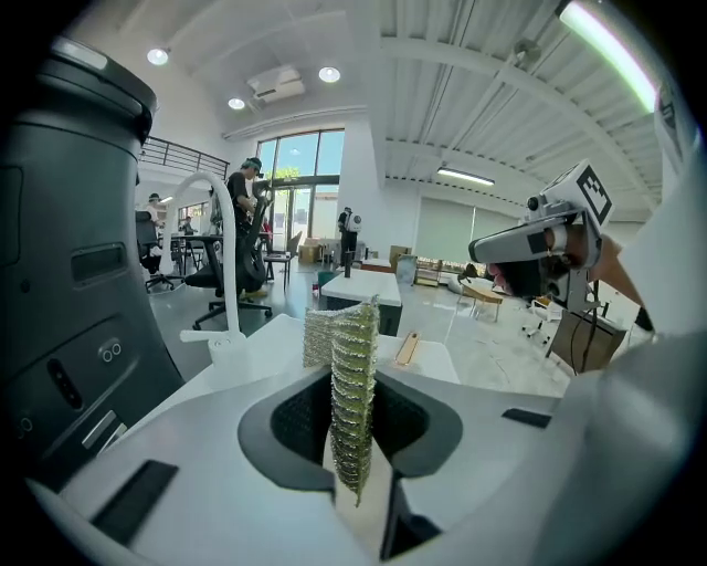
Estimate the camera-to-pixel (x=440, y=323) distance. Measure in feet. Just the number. 7.3
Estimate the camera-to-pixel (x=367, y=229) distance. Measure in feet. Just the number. 14.5
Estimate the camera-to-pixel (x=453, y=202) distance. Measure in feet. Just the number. 12.9
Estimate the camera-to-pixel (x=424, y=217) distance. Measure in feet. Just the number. 13.6
